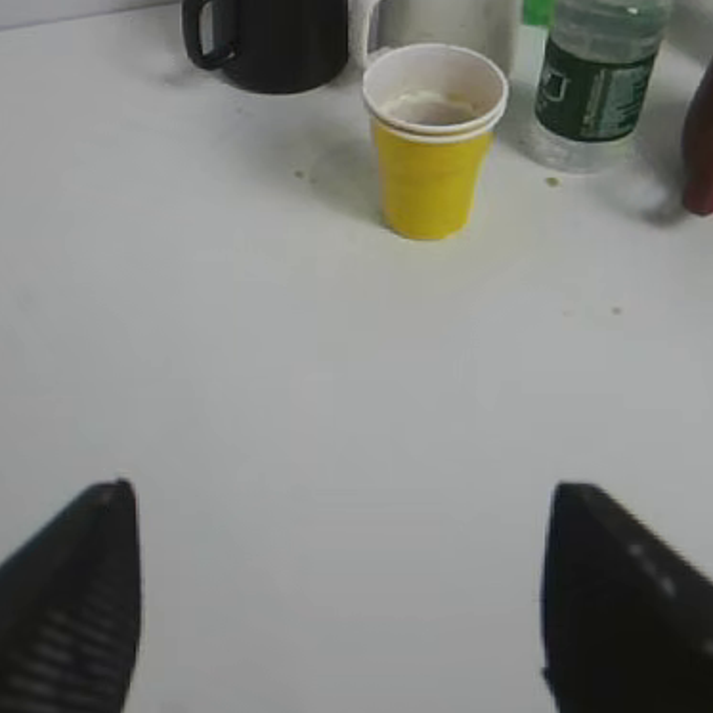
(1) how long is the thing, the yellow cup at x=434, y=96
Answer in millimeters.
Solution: 100
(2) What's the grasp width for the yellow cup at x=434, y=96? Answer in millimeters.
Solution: 56
